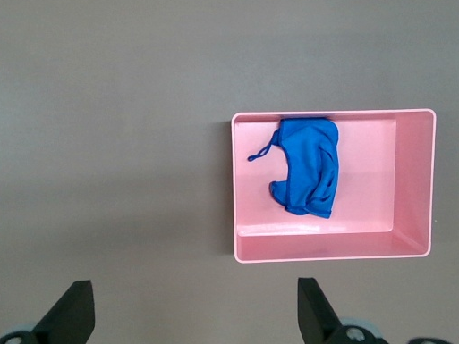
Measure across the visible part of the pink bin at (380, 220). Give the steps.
Actual span ≈ 33.8 cm
Edges: (234, 187), (432, 183)
Span in pixels = √((432 - 234)² + (187 - 183)²) = 198 px
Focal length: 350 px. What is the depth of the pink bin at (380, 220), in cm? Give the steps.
Distance = focal length · actual span / span in pixels = 350 · 33.8 / 198 = 59.7 cm
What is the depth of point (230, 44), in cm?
61.8
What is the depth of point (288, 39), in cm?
61.8
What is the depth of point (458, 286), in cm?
68.0
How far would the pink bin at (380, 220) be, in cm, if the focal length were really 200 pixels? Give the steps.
Distance = focal length · actual span / span in pixels = 200 · 33.8 / 198 = 34.1 cm
